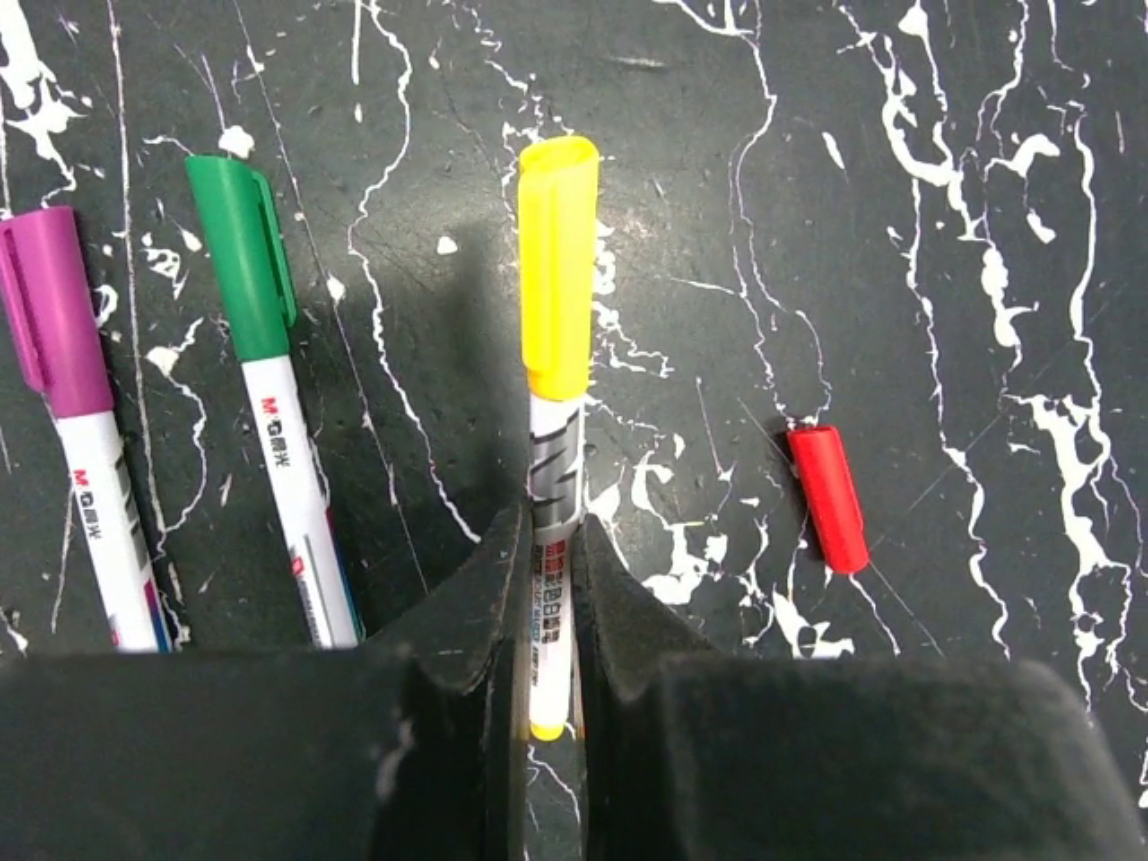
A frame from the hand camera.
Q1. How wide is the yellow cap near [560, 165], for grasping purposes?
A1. about 1.1 cm

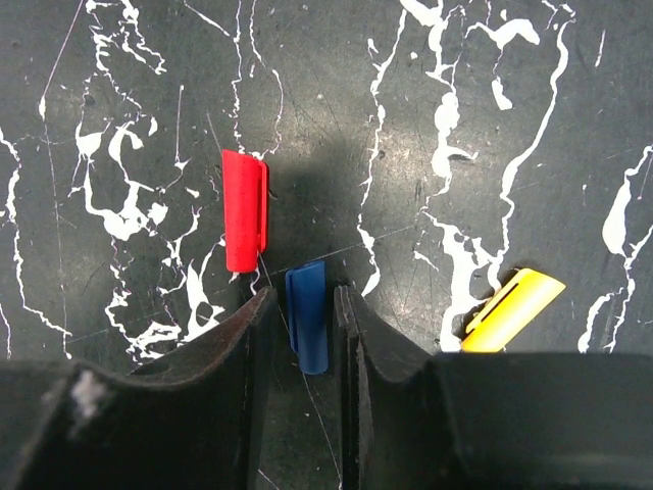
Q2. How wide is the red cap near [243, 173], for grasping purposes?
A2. about 1.4 cm

